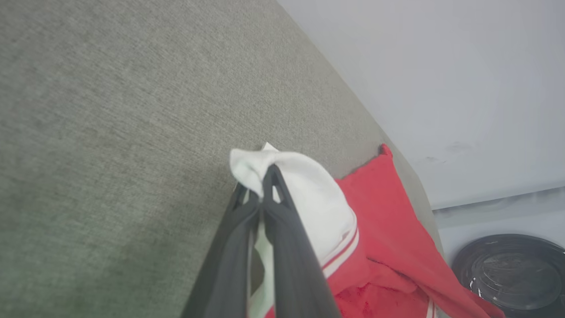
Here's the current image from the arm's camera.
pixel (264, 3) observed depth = 27.8 cm
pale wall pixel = (454, 55)
